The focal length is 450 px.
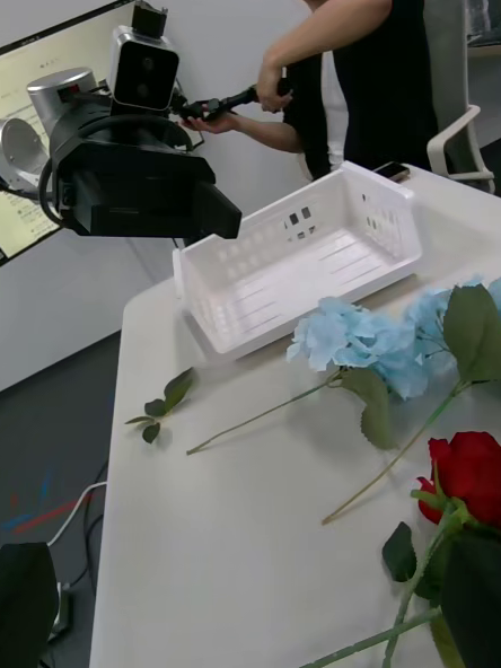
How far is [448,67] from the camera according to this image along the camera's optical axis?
4.058ft

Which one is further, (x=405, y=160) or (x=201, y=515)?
(x=405, y=160)

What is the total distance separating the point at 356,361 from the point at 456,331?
0.096m

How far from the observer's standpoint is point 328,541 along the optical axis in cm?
41.1

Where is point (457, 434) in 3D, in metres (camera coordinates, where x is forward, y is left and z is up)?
(0.368, -0.171, -0.083)

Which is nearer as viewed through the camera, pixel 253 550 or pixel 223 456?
pixel 253 550

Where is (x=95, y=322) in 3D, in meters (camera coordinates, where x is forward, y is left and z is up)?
(2.674, 0.944, 0.072)

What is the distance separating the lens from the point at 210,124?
1247mm

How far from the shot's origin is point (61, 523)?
1.684m

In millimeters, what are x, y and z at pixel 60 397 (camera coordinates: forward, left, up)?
(2443, 1062, -357)

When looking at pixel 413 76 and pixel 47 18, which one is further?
pixel 47 18

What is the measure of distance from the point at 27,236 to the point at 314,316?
164.2 centimetres

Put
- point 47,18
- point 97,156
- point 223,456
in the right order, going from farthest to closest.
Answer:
point 47,18 → point 223,456 → point 97,156

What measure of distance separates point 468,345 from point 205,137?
83.60 inches

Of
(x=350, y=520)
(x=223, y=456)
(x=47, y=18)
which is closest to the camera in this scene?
(x=350, y=520)

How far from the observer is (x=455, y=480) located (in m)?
0.344

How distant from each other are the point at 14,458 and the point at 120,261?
3.869 feet

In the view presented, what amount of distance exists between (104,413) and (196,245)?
1.556m

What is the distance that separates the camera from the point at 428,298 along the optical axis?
0.447 metres

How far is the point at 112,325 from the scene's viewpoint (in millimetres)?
2713

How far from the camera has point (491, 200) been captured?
0.742 m

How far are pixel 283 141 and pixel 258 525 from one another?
1.267m

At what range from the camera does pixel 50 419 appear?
2306mm
